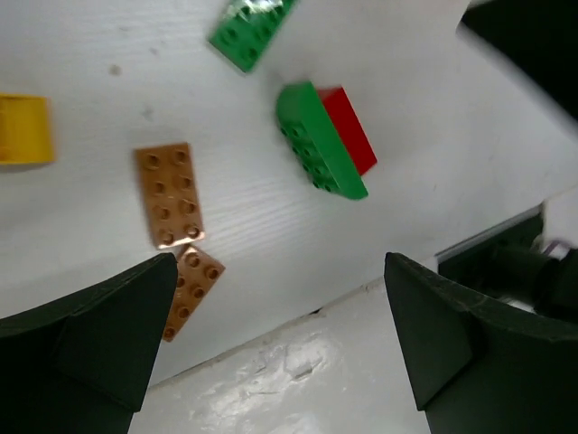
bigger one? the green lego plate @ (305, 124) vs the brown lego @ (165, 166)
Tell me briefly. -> Going with the green lego plate.
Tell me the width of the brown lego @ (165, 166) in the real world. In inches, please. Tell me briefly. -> 1.2 inches or so.
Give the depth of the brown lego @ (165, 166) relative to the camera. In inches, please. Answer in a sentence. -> The camera is 8.3 inches from the brown lego @ (165, 166).
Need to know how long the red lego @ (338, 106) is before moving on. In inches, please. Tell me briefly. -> Roughly 2.5 inches at its longest.
